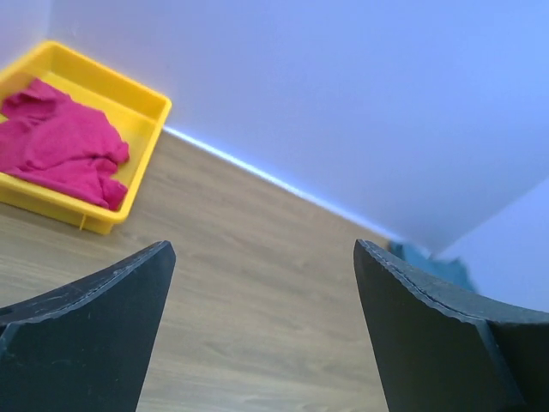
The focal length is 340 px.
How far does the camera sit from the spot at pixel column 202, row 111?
29.6 inches
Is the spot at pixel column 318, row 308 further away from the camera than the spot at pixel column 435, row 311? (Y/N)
Y
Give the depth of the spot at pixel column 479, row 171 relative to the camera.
34.6 inches
